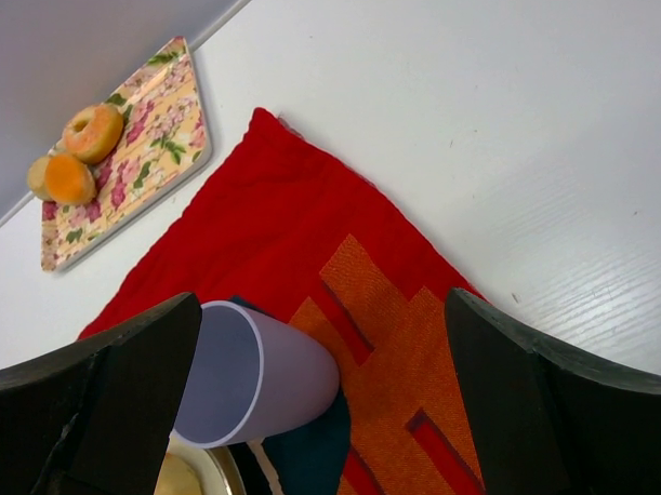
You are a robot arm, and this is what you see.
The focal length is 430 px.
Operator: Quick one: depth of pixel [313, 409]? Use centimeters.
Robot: 27.1 centimeters.
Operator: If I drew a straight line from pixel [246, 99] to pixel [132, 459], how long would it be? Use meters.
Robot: 0.412 meters.
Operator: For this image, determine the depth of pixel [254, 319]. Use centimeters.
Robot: 22.9 centimeters.
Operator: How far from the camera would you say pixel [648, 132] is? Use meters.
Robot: 0.252 meters.
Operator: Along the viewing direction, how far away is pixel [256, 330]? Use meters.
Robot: 0.223 meters.
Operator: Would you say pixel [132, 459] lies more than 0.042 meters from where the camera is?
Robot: Yep.
